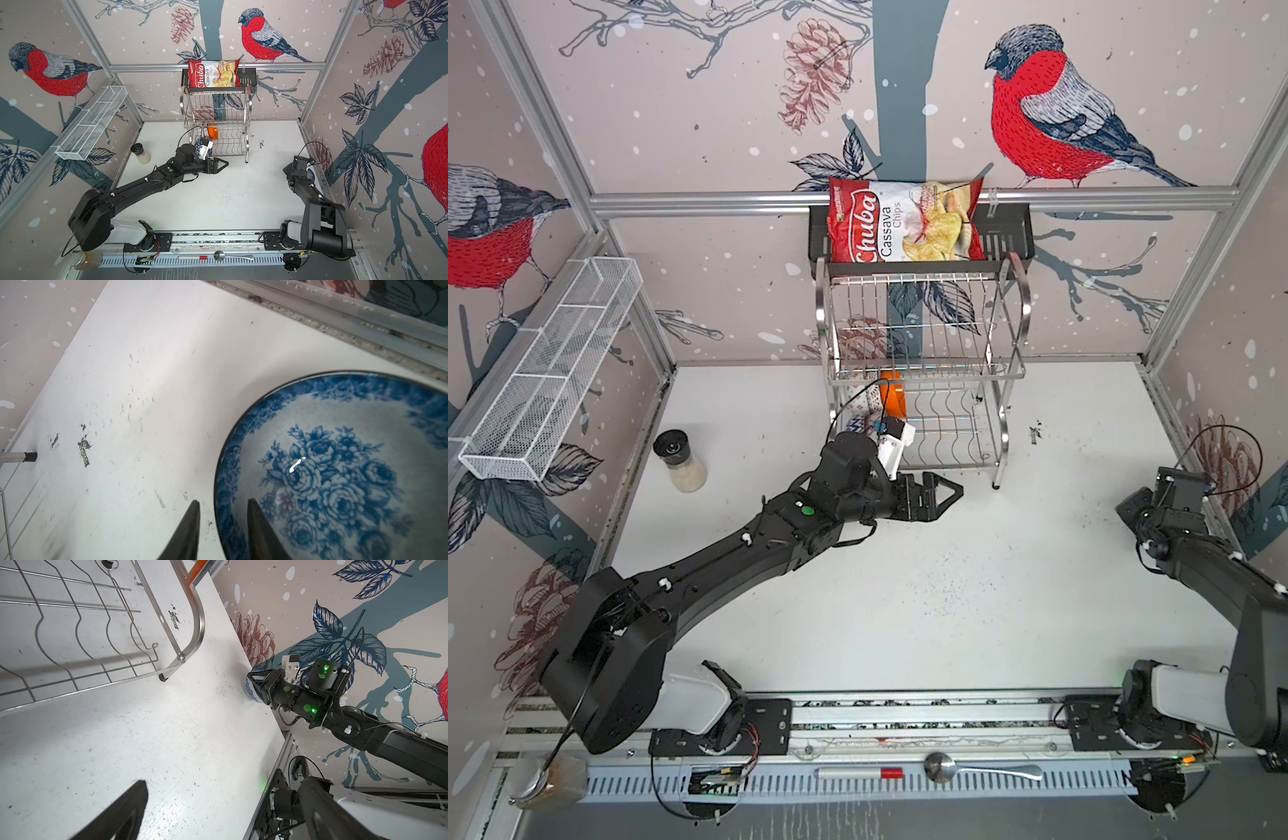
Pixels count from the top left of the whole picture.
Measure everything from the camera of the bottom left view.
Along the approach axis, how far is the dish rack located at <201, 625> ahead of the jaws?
Around 0.179 meters
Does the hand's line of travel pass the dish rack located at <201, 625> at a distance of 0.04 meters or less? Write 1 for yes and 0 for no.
0
